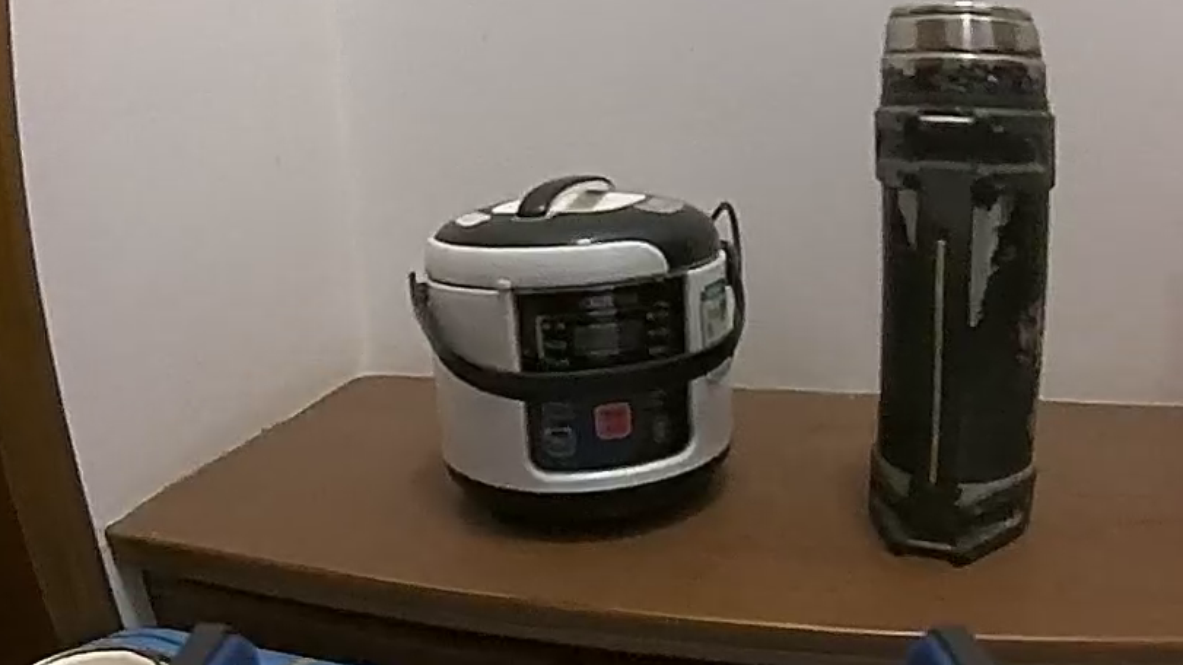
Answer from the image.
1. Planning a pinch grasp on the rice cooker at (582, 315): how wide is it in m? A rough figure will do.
0.20m
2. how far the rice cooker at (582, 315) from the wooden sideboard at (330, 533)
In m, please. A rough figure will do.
0.24m
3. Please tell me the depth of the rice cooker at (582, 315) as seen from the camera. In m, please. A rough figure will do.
0.54m
